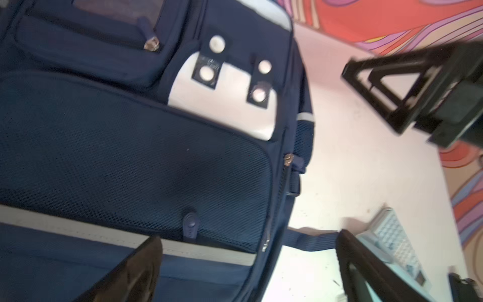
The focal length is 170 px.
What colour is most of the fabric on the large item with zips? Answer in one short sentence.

Most of the fabric is dark navy blue.

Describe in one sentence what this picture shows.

A dark backpack with zipped pockets lies on a white surface with a colourful swirling pattern at its edge, while black gripper parts reach into view.

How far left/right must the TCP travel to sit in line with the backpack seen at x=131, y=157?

9.1 cm left

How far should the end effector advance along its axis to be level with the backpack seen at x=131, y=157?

5.9 cm

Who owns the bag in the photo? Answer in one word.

Unknown

